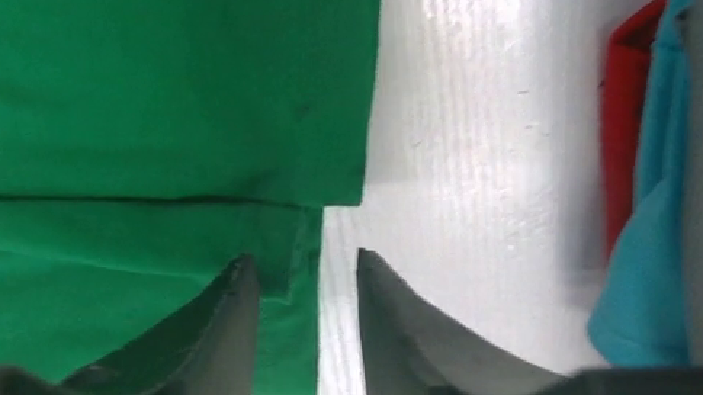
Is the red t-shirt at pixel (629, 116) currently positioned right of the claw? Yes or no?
Yes.
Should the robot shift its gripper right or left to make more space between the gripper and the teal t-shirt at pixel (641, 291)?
Left.
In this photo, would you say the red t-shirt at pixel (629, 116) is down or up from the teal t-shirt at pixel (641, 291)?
Up.
